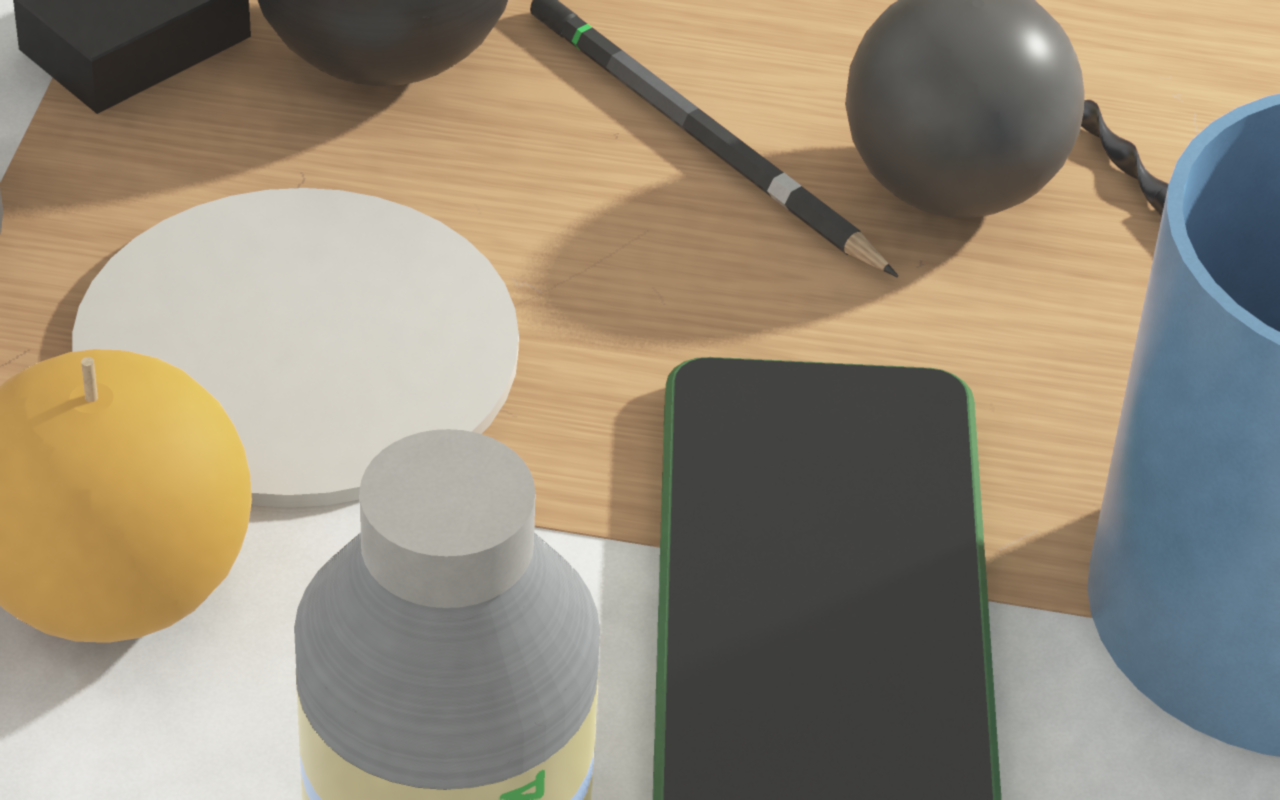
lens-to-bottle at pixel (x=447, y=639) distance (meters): 0.551
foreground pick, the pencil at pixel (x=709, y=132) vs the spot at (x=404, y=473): spot at (x=404, y=473)
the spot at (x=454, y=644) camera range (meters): 0.551
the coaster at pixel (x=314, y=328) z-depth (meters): 0.737
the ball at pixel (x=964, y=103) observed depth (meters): 0.740
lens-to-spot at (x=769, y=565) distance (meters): 0.685
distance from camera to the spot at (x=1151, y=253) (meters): 0.774
